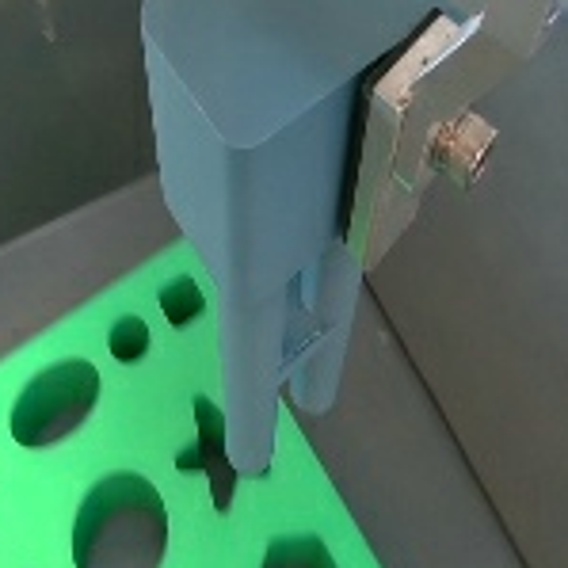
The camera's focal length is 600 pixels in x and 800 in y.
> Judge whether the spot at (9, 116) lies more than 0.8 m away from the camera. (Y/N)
N.
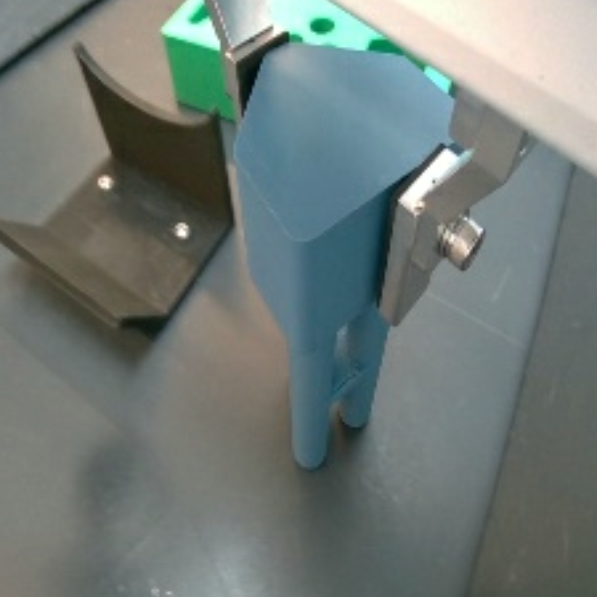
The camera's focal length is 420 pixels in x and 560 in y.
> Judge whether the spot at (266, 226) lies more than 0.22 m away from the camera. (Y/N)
N.
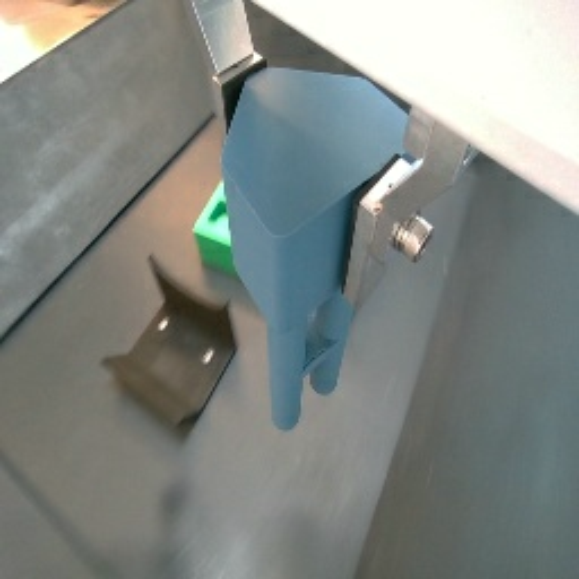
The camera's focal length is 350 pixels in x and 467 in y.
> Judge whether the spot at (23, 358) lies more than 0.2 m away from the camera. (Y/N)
Y.
